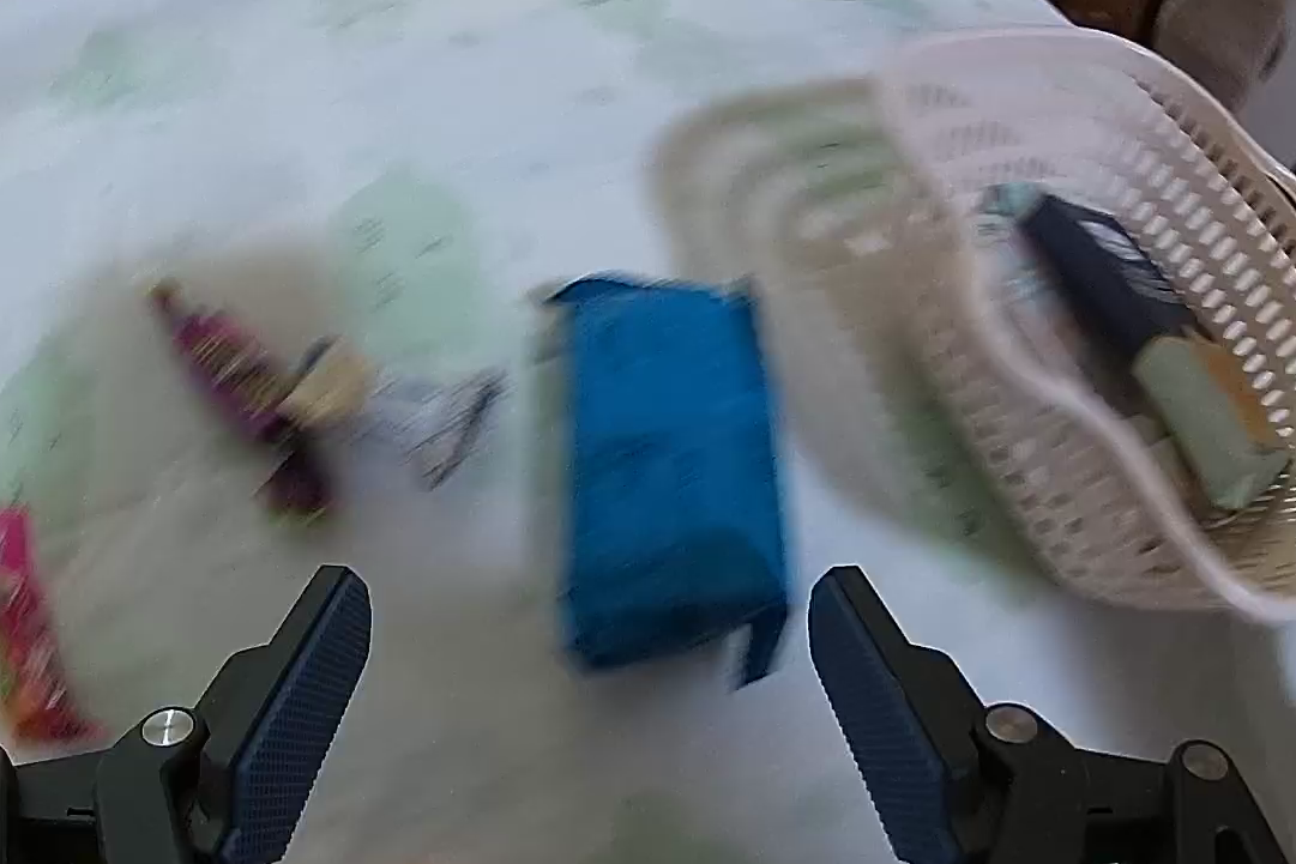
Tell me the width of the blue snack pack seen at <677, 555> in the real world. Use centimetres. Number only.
4.2

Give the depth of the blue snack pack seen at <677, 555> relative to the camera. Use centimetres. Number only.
13.5

